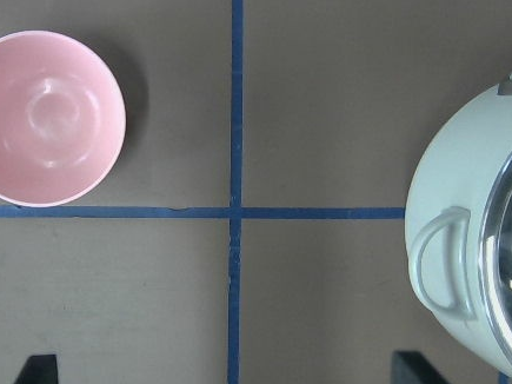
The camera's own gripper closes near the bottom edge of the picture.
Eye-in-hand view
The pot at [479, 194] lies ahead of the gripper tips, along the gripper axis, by 19 cm.
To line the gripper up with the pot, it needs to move 18 cm to the right.
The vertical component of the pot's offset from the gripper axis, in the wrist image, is 2 cm up.
